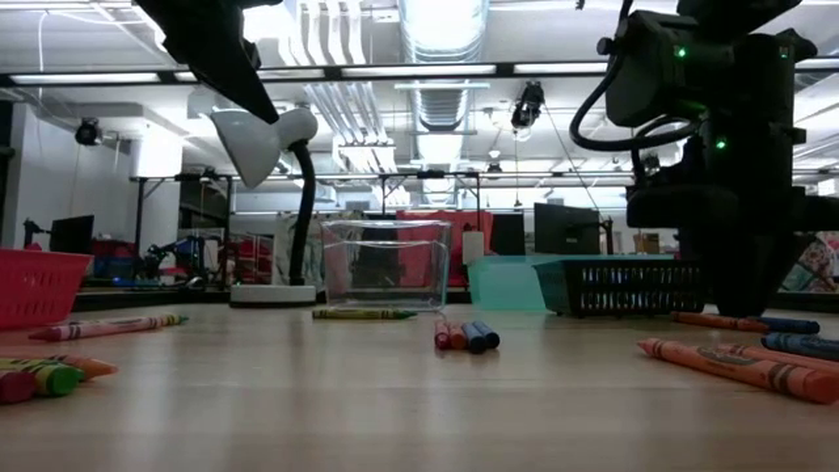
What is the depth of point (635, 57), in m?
0.29
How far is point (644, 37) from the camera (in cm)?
28.7
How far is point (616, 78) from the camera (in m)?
0.31
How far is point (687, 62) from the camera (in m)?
0.28
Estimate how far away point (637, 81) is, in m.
0.29
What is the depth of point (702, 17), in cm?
30.9
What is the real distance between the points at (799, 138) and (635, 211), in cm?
12.8
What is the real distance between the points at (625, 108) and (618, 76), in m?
0.03
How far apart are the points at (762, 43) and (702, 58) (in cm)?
6.2
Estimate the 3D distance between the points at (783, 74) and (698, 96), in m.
0.07
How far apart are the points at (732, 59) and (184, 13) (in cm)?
38.7
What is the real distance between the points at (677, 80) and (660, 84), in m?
0.01
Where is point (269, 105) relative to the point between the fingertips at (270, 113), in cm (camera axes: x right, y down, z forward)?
0.4, -0.2, -1.6
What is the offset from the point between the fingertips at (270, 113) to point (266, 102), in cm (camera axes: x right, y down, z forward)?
0.3, -0.4, -1.7
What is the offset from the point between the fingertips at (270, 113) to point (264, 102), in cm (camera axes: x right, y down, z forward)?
0.1, -0.4, -1.8
